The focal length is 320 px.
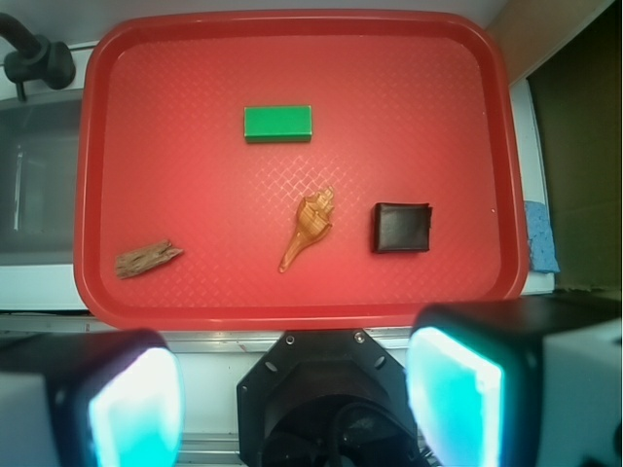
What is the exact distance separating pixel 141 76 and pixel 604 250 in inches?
17.65

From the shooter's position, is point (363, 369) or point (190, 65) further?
point (190, 65)

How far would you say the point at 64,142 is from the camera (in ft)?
1.008

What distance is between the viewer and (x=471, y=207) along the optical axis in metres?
0.294

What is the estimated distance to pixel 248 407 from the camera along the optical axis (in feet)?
0.860

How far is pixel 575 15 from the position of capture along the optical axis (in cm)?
20.5

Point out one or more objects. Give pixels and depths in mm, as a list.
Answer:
- green rectangular block (276, 124): 289 mm
- black square block (402, 226): 281 mm
- smooth tan spiral seashell (309, 228): 270 mm
- red textured plastic tray (428, 118): 302 mm

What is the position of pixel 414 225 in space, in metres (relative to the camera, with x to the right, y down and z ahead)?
(0.104, -0.011, 0.282)

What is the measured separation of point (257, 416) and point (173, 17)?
37.5 cm

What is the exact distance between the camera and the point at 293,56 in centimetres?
30.6

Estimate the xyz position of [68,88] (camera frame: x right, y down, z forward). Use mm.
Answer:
(-233, -154, 309)

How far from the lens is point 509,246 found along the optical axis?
0.286 m

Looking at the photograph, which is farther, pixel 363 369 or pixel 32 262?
pixel 32 262

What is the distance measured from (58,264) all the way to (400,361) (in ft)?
1.090

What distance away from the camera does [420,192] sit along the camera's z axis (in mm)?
296

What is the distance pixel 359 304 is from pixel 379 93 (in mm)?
199

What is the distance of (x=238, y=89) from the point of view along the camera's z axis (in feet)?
0.995
